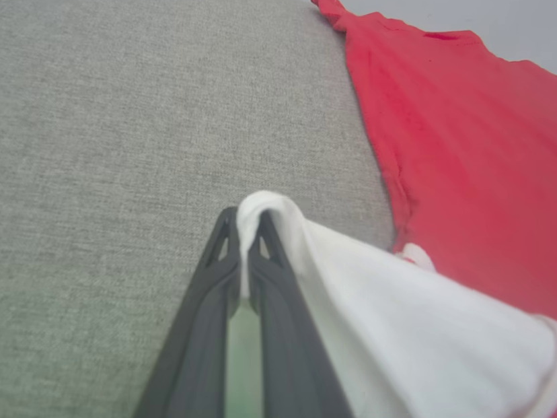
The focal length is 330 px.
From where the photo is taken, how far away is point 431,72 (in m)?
0.252

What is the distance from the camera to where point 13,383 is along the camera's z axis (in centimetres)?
8.9

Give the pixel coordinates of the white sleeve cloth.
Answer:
(419,338)

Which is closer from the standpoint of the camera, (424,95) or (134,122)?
(134,122)

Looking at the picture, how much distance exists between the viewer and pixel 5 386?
0.088m

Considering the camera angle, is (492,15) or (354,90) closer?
(354,90)

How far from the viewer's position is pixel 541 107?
27.2 centimetres

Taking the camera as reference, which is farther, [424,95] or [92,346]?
[424,95]

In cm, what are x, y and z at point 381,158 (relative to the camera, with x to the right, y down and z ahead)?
(5.4, -2.7, 17.8)

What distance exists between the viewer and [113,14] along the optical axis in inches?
7.79

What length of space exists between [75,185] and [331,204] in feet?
0.357

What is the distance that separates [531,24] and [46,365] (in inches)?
29.93

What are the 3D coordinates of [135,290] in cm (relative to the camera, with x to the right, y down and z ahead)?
(-4.9, 2.8, 11.0)

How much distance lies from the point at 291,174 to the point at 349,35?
15.8 centimetres

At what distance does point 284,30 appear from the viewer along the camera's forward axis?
24.6 centimetres

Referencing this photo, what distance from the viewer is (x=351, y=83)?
8.71 inches

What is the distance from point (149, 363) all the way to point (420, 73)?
0.821 feet

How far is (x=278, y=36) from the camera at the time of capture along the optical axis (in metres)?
0.236
